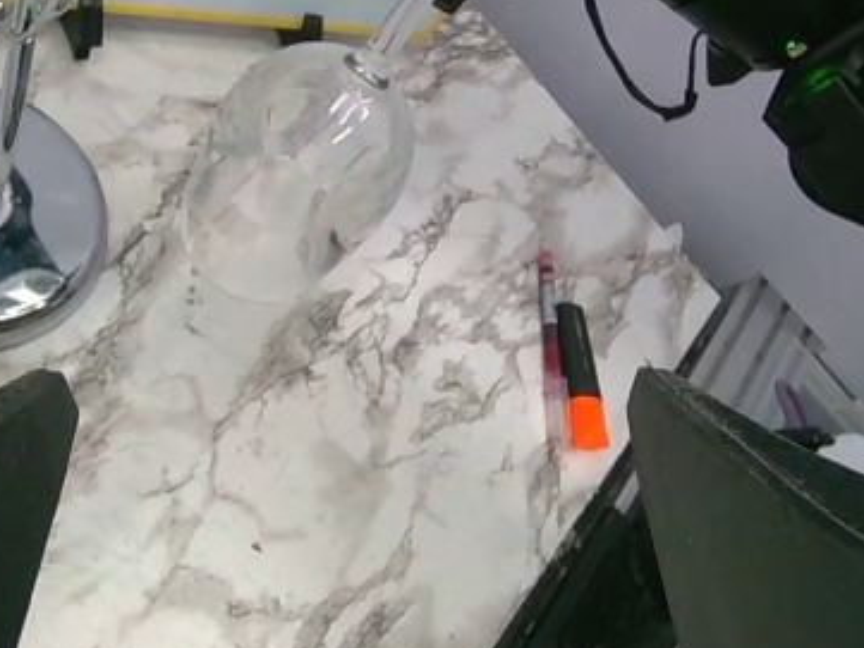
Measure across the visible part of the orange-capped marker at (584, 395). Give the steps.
True span ≈ 10.4 cm
Opposite edges: (574, 306), (591, 450)
Span in the image = √((591 - 574)² + (450 - 306)²) = 145 px
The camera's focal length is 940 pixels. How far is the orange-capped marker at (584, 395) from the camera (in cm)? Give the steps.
Distance from the camera = focal length × true span / span in the image = 940 × 10.4 / 145 = 67.4 cm
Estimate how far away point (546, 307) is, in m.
0.667
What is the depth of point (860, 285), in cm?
76.6
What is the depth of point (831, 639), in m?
0.082
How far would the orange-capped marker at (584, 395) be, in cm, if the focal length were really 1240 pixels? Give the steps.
Distance from the camera = focal length × true span / span in the image = 1240 × 10.4 / 145 = 88.9 cm
